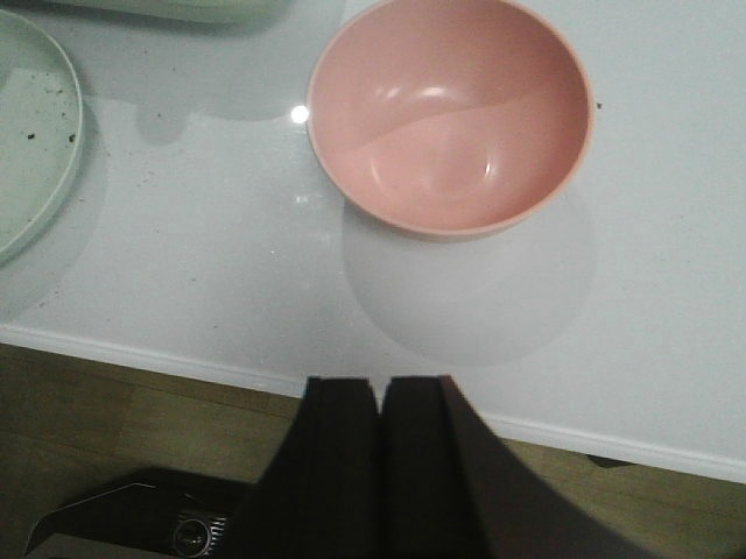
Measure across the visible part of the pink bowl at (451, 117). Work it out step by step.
Actual size ≈ 13.3 cm
Opposite edges: (309, 118), (591, 118)
Size in the image = 591 − 309 = 282 px
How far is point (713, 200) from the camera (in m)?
0.315
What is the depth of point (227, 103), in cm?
34.7
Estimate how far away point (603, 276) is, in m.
0.305
